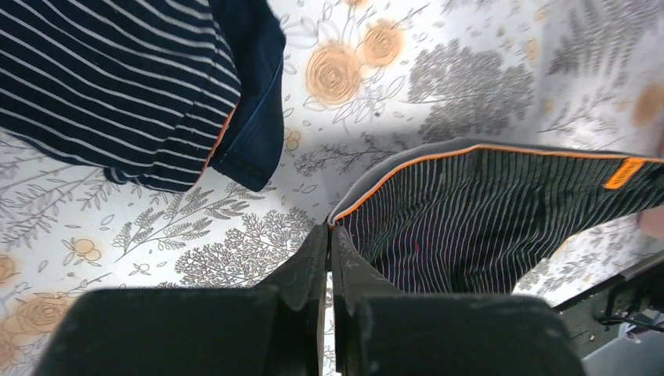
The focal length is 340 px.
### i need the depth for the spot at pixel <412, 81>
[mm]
250 millimeters

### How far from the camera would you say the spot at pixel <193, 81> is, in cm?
14.1 centimeters

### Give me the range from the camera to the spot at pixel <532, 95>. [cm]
29.8 centimeters

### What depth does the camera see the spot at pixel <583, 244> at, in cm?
40.8 centimeters

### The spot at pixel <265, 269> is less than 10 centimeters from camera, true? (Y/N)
N

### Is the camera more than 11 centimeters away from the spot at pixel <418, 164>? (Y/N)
Y

